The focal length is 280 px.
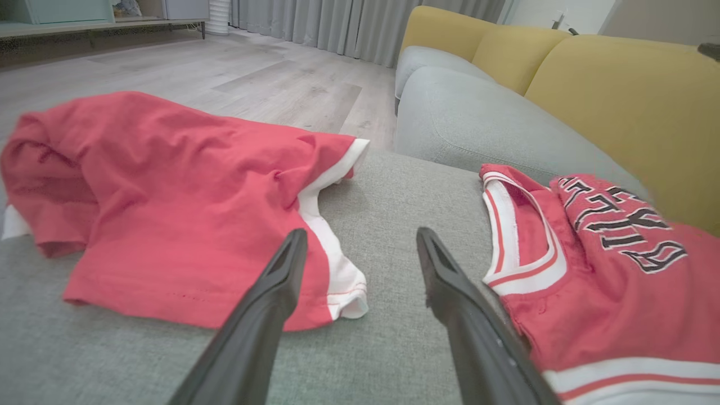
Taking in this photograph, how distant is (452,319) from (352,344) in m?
0.075

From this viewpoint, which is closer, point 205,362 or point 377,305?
point 205,362

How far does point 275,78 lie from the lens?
5.940 feet

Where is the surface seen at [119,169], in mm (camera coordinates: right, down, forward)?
(-137, -26, 151)

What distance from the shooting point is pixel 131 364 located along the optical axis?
0.111 m

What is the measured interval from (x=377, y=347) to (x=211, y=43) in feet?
9.456

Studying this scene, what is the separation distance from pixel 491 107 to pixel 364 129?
29.60 inches

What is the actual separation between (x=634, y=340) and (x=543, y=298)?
5.3cm

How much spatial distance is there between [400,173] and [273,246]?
0.608 feet

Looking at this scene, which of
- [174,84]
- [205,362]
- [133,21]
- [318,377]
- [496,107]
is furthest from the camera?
[133,21]

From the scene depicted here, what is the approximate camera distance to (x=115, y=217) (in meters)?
0.150

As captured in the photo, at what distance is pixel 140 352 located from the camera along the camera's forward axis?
115mm

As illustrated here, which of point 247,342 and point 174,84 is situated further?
point 174,84

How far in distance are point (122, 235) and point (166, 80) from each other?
5.467 feet

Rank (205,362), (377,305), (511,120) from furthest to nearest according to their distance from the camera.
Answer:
(511,120) → (377,305) → (205,362)

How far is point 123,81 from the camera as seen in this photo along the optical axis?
126.1cm

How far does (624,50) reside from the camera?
2.834 feet

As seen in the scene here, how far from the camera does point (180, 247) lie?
0.152 meters

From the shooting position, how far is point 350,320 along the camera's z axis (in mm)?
145

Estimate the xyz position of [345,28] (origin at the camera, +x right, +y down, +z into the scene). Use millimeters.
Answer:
(-177, -2109, 3072)

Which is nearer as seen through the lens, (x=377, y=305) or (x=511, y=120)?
(x=377, y=305)

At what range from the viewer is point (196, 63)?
67.23 inches

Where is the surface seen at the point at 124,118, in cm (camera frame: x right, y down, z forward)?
(-13.9, -5.7, 15.6)
